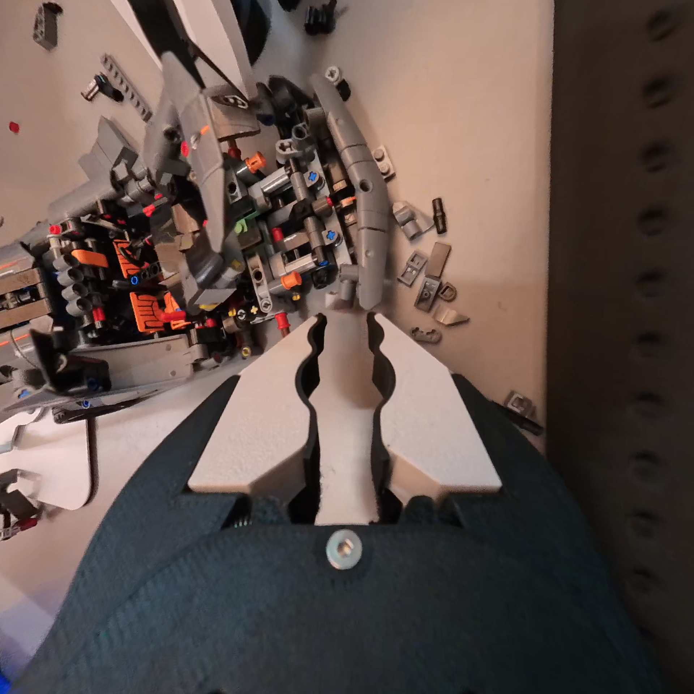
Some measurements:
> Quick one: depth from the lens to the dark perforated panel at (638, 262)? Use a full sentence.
From the viewpoint of this photo, the dark perforated panel at (638, 262) is 0.104 m away.
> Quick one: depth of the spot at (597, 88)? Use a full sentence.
From the viewpoint of this photo, the spot at (597, 88) is 0.108 m away.
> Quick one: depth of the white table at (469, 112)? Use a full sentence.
From the viewpoint of this photo, the white table at (469, 112) is 0.138 m away.
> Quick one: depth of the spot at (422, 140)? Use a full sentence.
From the viewpoint of this photo, the spot at (422, 140) is 0.146 m away.
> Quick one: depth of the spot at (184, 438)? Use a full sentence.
From the viewpoint of this photo, the spot at (184, 438) is 0.073 m away.
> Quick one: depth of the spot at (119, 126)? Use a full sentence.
From the viewpoint of this photo, the spot at (119, 126) is 0.215 m away.
